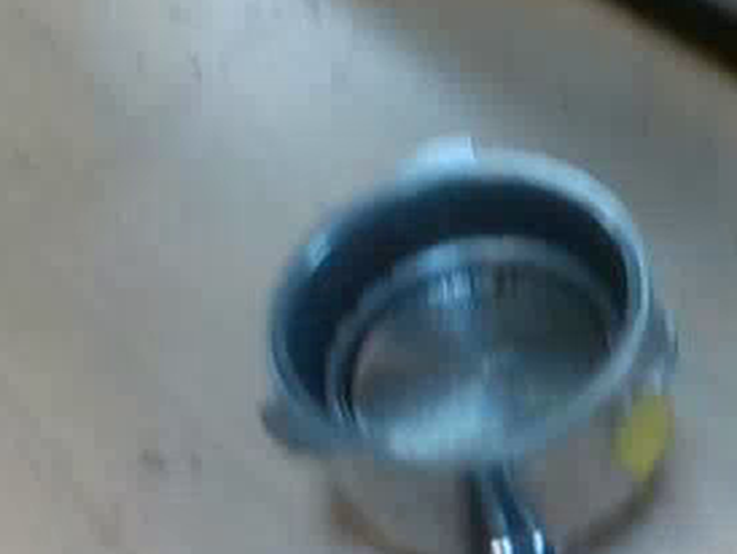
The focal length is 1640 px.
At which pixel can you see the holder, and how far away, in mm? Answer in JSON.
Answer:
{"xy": [466, 372], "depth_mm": 267}

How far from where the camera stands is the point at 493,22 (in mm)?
338

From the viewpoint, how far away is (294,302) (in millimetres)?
257

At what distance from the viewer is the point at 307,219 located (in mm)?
312

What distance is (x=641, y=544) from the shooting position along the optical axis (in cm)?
26.5

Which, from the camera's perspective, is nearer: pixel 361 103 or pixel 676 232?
pixel 676 232

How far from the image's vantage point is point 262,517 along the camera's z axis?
0.28 m

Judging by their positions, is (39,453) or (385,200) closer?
(385,200)

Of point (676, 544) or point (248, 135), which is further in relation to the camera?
point (248, 135)

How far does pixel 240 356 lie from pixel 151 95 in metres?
0.07

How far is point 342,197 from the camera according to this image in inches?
12.37

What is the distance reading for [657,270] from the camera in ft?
0.98

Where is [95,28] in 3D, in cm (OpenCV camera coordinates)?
(-5.4, -5.0, 34.6)

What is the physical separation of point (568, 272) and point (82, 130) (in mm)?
111

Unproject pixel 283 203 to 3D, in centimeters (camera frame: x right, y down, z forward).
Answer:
(-1.6, -1.4, 31.5)

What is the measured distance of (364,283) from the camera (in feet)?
0.89

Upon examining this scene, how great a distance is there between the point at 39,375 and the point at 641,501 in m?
0.11

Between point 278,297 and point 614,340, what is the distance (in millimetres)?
53
